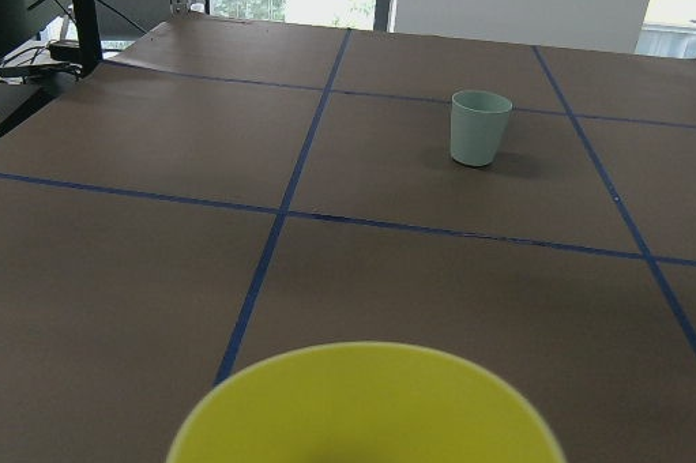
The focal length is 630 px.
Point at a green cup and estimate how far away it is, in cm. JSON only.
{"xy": [480, 113], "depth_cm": 80.0}
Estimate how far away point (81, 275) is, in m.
0.597
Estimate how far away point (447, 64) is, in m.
1.211
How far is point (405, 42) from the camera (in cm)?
132.0
